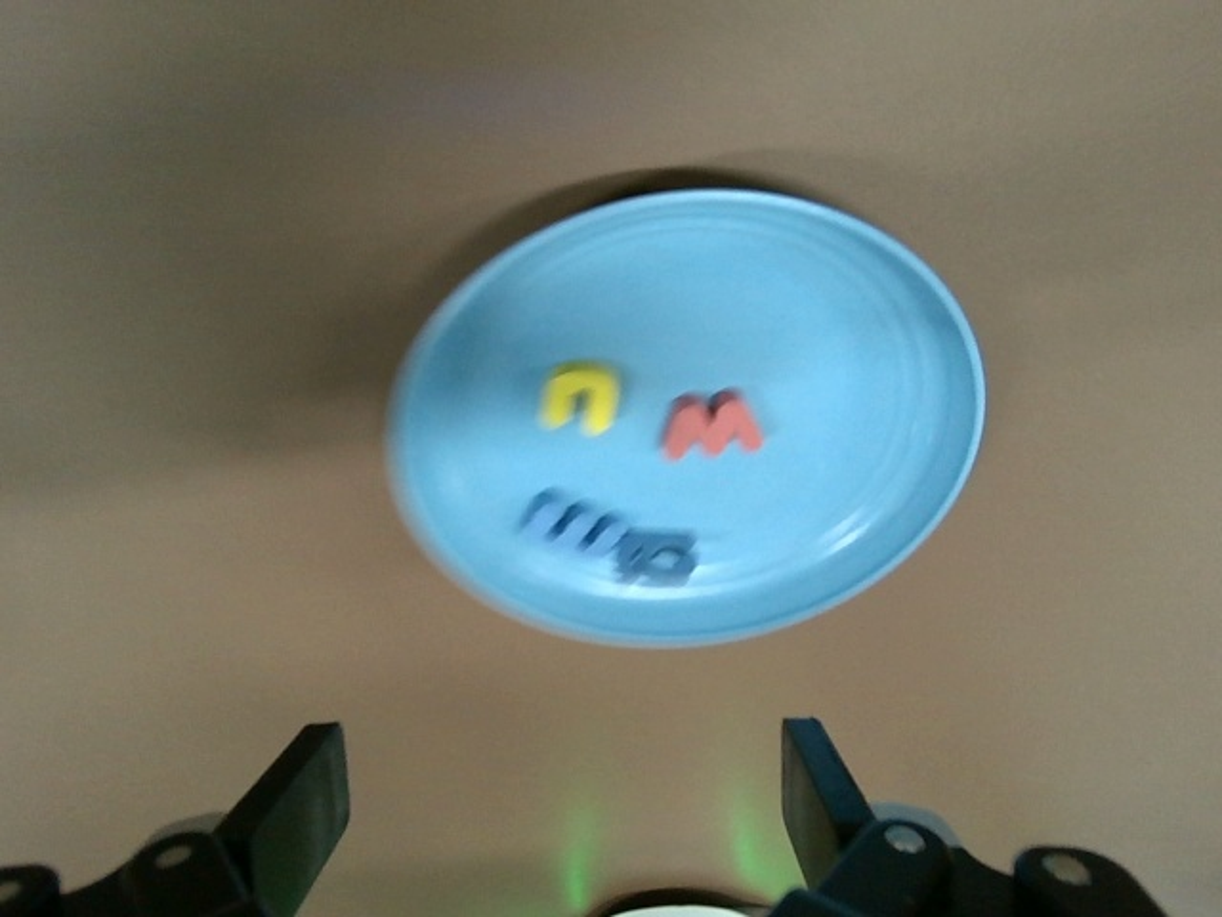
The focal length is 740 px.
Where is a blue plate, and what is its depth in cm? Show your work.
Pixel: (821, 325)
Edges: (390, 418), (984, 418)
Apparent size = 984 − 390 = 594 px
Real size ≈ 19.2 cm
Distance = focal length × real size ÷ apparent size = 740 × 19.2 ÷ 594 = 23.9 cm
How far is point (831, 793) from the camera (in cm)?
11.8
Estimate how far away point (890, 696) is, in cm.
40.0
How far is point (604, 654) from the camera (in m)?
0.366
